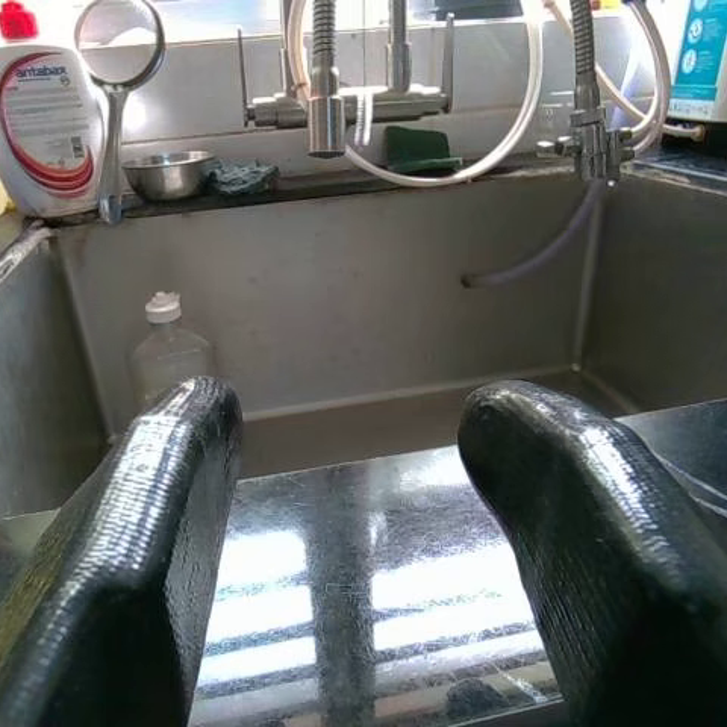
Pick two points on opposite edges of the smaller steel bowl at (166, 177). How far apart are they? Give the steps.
Actual span ≈ 6.7 cm
Opposite edges: (129, 181), (206, 173)
Span in pixels = sqrt((206 - 129)^2 + (181 - 173)^2) = 77 px
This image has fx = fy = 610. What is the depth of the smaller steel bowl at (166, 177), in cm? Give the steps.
Distance from the camera = focal length * actual span / span in pixels = 610 * 6.7 / 77 = 53.1 cm
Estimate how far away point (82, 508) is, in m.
0.062
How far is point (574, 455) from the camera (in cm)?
7.1
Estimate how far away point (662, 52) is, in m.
0.477
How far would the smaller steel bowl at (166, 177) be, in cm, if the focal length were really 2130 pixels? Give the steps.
Distance from the camera = focal length * actual span / span in pixels = 2130 * 6.7 / 77 = 185.3 cm
